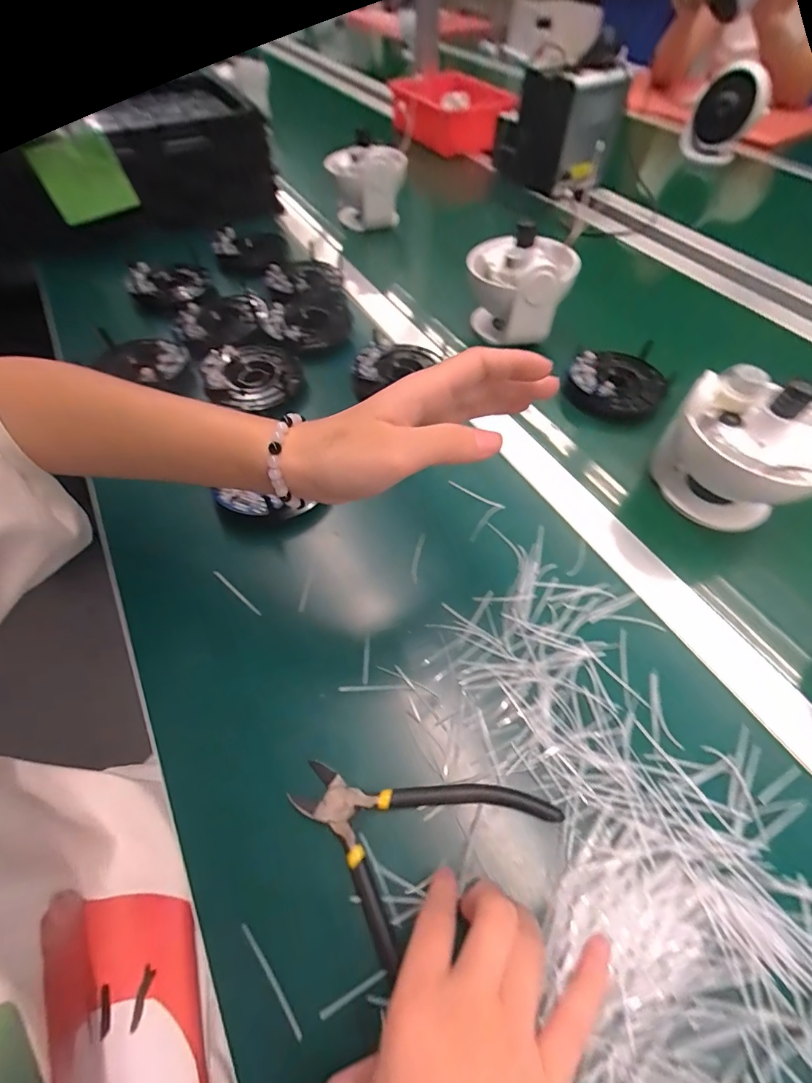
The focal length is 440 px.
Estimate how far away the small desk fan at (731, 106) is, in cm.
86.7
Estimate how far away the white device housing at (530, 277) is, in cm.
49.5
